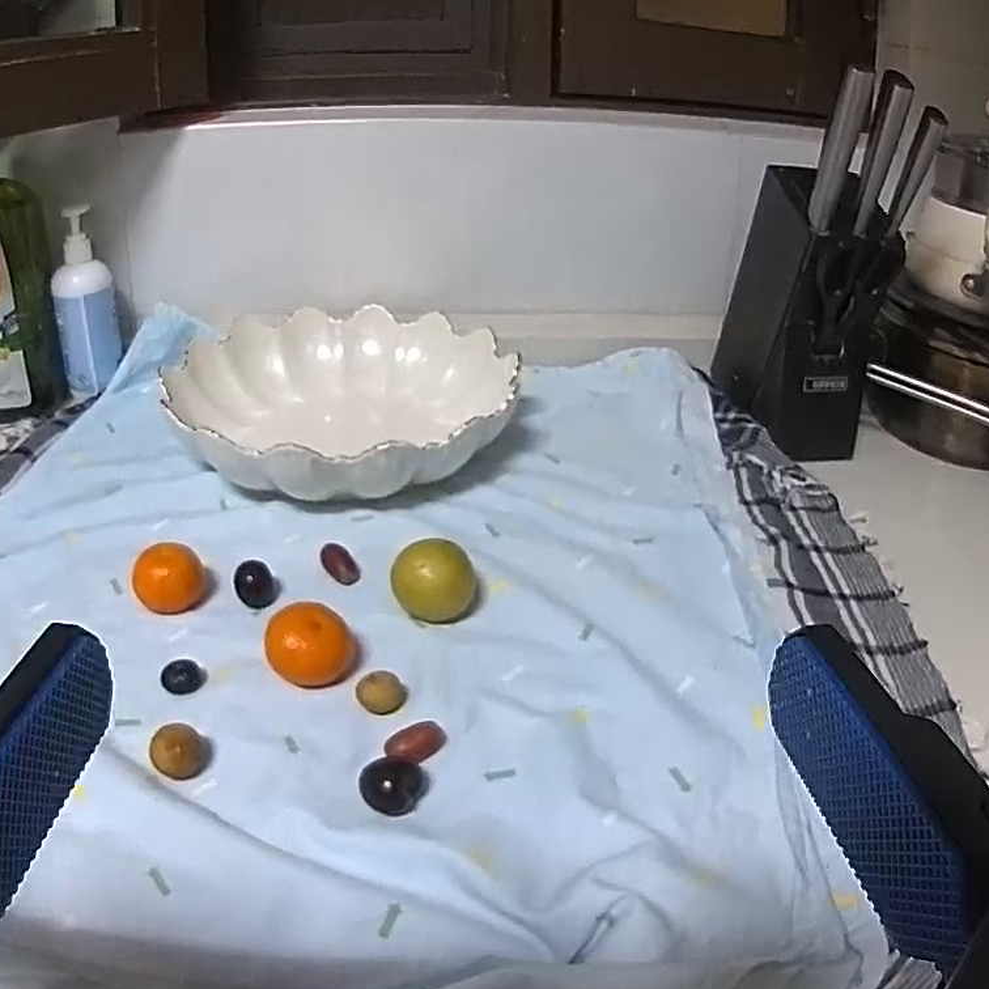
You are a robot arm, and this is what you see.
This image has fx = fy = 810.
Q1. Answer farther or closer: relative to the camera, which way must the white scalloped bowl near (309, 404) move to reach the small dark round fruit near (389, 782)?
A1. closer

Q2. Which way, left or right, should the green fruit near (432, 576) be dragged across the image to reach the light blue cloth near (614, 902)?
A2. right

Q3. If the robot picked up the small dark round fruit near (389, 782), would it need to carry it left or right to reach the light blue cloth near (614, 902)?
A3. right

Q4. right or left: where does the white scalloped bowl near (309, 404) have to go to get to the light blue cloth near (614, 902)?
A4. right

